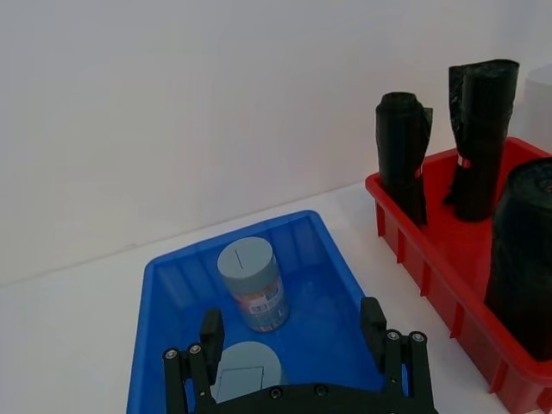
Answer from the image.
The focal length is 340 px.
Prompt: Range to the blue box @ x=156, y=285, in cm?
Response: The camera is 31.6 cm from the blue box @ x=156, y=285.

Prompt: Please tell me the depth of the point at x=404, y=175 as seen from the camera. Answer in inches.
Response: It's roughly 12.8 in from the lens.

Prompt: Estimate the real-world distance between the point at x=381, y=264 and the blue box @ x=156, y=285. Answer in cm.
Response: 23.1 cm or so.

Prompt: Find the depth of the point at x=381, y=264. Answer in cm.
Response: Maybe 36.6 cm.

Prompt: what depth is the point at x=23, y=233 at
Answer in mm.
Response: Its depth is about 437 mm.

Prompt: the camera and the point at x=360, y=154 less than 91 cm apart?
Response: Yes

